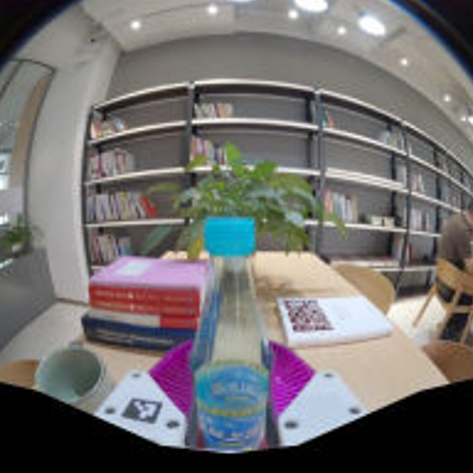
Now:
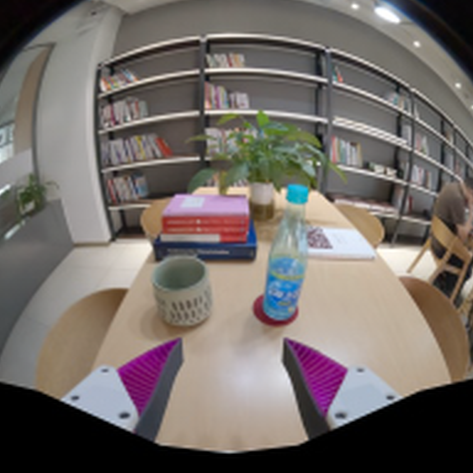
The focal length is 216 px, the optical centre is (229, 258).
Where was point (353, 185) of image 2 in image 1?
[350, 243]
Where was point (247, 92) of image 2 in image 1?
[236, 147]
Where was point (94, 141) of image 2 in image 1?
[81, 192]
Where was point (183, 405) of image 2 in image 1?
out of view
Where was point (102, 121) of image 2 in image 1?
[89, 172]
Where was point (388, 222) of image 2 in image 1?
[390, 277]
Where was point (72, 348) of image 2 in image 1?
hidden
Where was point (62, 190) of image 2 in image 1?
[47, 239]
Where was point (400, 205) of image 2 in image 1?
[400, 256]
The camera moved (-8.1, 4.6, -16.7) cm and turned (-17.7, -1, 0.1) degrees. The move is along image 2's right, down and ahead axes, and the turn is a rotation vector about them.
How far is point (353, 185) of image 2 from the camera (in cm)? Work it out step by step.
Same point in image 1: (350, 243)
Lens distortion: too large to triangulate
Depth ≈ 203.0 cm
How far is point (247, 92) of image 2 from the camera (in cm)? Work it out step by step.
Same point in image 1: (236, 147)
Lens distortion: too large to triangulate
Depth ≈ 156.5 cm
